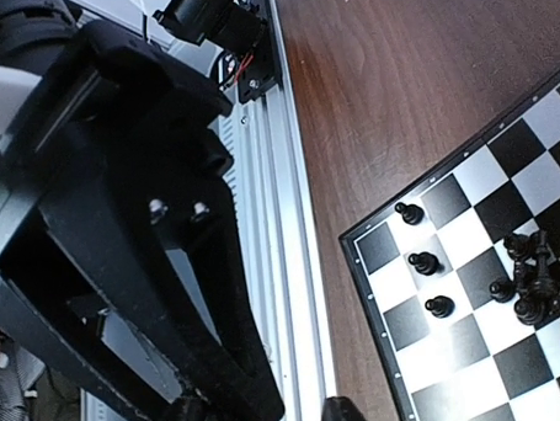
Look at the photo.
- Does point (104, 233) sit beyond the 7 inches mark from the camera?
a) Yes b) No
- b) No
- Is point (272, 206) nearer to the camera than point (431, 236), or the other way round?
a) point (272, 206) b) point (431, 236)
- b) point (431, 236)
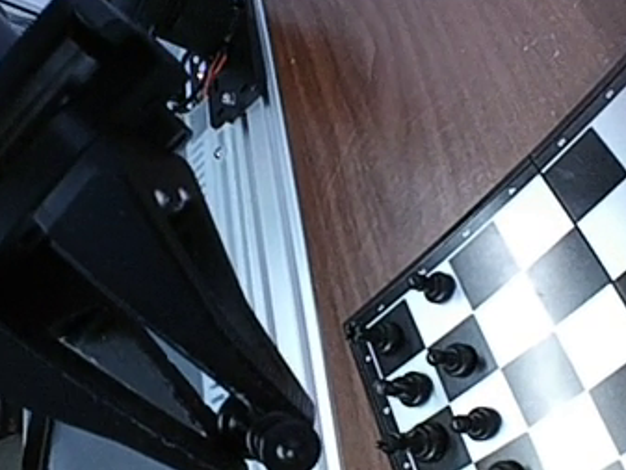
- Does point (580, 266) sit beyond the 6 inches mark from the camera?
a) No b) Yes
- b) Yes
- Is point (181, 73) nearer to the camera than point (411, 326), or the other way round?
a) point (181, 73) b) point (411, 326)
- a) point (181, 73)
